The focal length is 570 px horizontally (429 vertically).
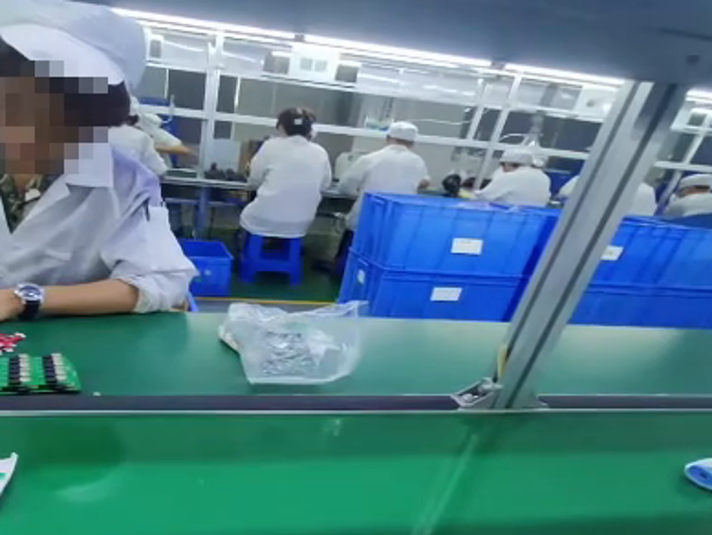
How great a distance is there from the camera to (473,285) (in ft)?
7.067

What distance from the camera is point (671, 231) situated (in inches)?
94.20

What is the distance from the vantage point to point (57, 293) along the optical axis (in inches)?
32.03

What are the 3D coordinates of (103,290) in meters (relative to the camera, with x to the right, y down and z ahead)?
(-0.391, 0.042, 0.844)

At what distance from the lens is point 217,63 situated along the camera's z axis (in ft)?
12.089

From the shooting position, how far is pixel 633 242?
2.390 meters

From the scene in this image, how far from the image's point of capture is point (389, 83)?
455.1 cm

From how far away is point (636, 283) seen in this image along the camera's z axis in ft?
7.974

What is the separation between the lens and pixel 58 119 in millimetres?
739

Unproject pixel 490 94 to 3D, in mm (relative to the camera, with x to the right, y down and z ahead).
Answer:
(865, -1495, 4503)

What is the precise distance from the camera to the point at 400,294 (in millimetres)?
2056
